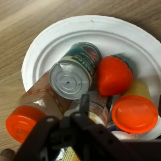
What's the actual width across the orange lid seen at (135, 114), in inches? 2.0
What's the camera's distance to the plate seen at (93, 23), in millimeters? 180
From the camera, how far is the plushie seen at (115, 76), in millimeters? 179
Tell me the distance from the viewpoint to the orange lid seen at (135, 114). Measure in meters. 0.185
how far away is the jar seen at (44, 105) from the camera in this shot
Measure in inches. 6.4
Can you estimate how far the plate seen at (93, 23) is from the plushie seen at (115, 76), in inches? 2.4
